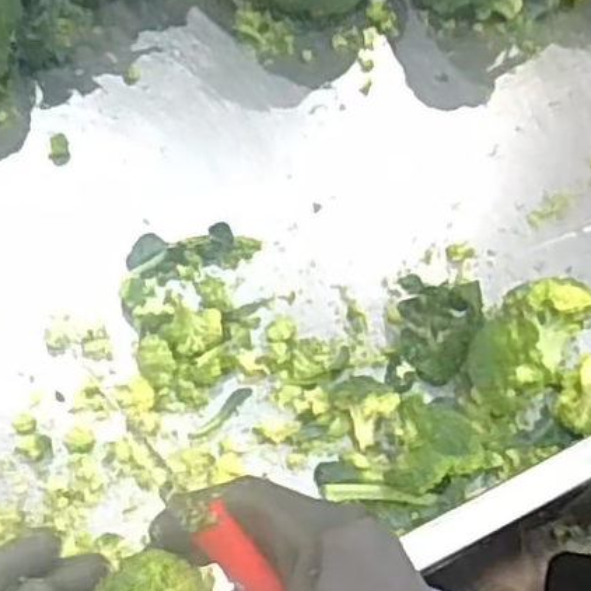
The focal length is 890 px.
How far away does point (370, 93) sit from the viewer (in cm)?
69.5

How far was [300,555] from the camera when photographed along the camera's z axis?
321 mm

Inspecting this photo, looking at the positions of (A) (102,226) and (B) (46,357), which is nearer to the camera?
(B) (46,357)

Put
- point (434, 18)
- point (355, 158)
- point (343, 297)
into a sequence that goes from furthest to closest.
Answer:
point (434, 18) > point (355, 158) > point (343, 297)

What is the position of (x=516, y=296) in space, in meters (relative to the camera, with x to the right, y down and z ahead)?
(0.134, 0.003, 0.566)

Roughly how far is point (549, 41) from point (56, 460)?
1.643 ft

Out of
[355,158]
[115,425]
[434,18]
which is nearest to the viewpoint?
[115,425]

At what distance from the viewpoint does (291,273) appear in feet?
1.957

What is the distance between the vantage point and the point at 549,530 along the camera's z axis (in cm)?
94.8

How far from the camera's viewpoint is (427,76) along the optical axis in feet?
2.315

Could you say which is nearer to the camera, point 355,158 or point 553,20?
point 355,158

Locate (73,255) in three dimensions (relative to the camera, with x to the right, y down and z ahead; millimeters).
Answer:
(-147, -25, 582)

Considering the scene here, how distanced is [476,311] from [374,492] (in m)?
0.134

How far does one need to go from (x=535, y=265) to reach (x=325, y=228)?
0.143 metres

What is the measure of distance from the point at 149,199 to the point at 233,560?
346 millimetres

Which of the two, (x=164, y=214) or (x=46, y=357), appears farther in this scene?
(x=164, y=214)

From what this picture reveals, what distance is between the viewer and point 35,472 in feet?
1.613

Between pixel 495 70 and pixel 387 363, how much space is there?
278 mm

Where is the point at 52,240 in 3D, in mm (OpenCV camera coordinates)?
(-162, -36, 588)

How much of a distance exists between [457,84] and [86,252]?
31.0 centimetres

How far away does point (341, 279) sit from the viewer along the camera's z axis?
23.58 inches

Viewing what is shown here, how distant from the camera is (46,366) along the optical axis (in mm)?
533

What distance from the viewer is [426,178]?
650 millimetres
